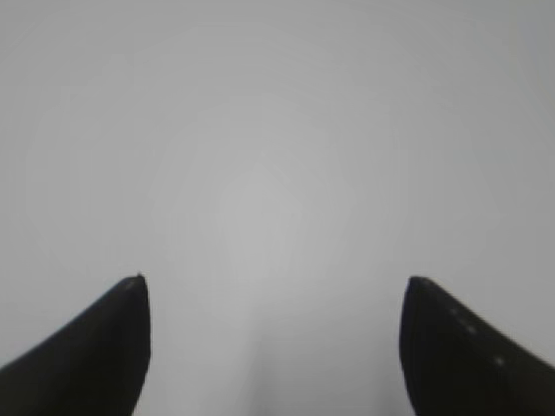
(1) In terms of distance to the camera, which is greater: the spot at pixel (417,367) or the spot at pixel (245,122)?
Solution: the spot at pixel (245,122)
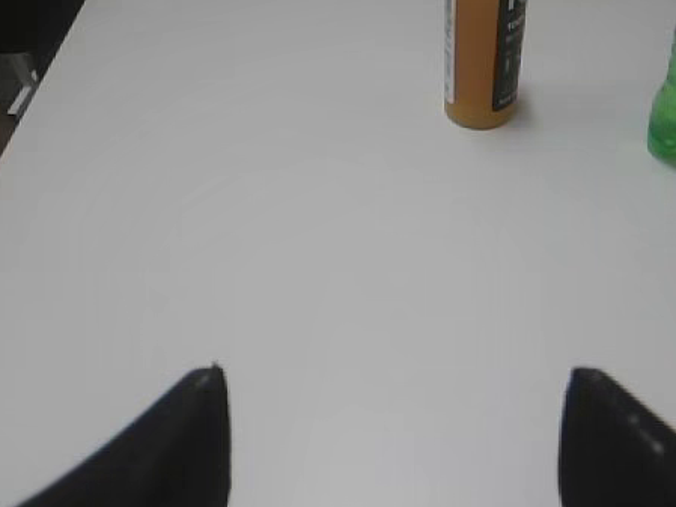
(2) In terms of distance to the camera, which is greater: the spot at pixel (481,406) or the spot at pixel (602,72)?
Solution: the spot at pixel (602,72)
